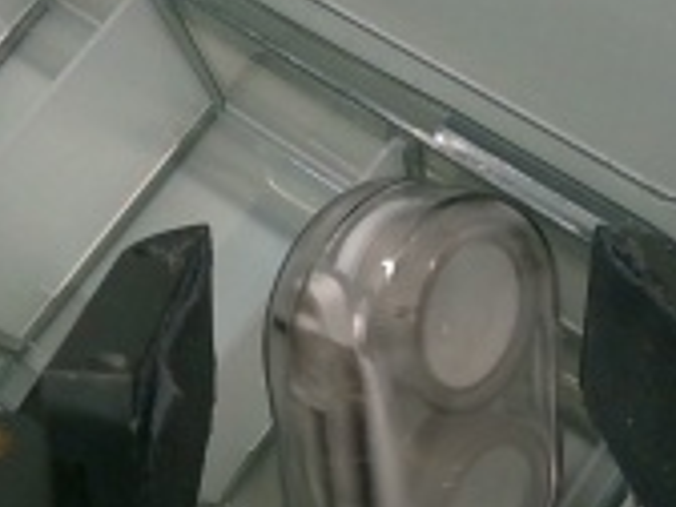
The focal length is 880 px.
The spot at pixel (14, 472) or the spot at pixel (154, 126), farther from camera?
the spot at pixel (154, 126)
The spot at pixel (525, 424) or the spot at pixel (247, 66), farther from camera?
the spot at pixel (247, 66)
Can you estimate how far the spot at pixel (513, 464) is from the spot at pixel (629, 271)?
roughly 0.9 in
The spot at pixel (247, 66) and the spot at pixel (154, 126): distance?
roughly 0.8 in
Give me the depth of the spot at pixel (464, 255).
roughly 3.3 in
Estimate the camera's range to the spot at pixel (513, 464).
roughly 3.3 in
